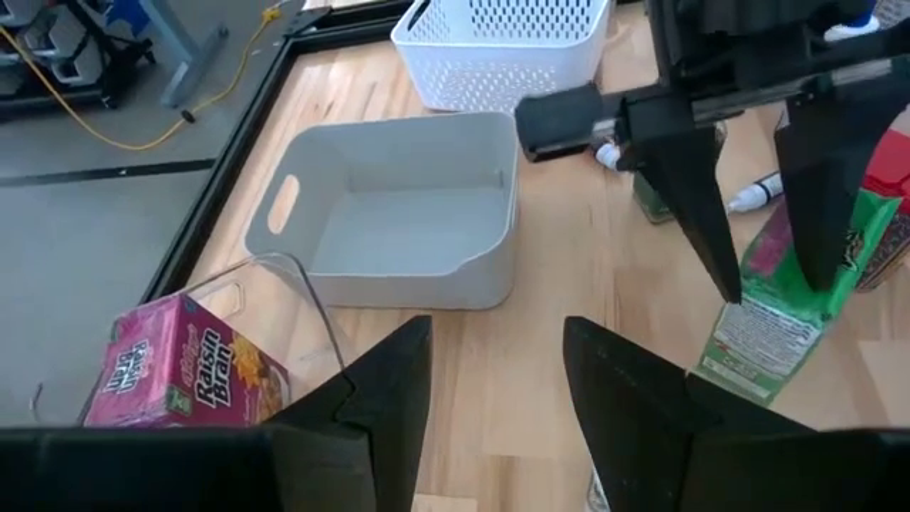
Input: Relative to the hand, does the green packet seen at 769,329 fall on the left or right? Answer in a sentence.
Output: The answer is right.
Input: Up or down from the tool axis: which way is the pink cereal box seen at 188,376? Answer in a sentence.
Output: Move the gripper down.
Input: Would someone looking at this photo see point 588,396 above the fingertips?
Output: No.
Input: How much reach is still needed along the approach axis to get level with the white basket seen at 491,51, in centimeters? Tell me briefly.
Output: Still 34.7cm.
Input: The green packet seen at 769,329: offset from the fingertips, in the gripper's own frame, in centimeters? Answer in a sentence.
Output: Move 12.2cm right, 3.9cm down and 7.7cm forward.
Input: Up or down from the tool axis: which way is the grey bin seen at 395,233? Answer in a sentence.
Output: It's down.
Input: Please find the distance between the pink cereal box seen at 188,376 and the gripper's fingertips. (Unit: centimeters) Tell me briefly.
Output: Approximately 20.3cm.
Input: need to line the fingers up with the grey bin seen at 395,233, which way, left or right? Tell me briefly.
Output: My answer: left.
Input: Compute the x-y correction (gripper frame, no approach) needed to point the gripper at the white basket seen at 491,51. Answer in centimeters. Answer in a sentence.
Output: Move the gripper 1.7cm right and 9.0cm up.
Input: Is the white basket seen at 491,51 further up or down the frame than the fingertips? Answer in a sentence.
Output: The white basket seen at 491,51 is further up in the frame.
